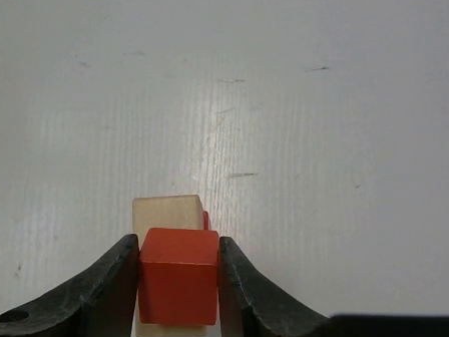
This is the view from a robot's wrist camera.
Q: gap between jaw tips and the red-orange wooden block at (178, 258)? Answer in centimetres. Reply in plain English.
A: Straight-line range from the fingertips to the red-orange wooden block at (178, 258): 0.8 centimeters.
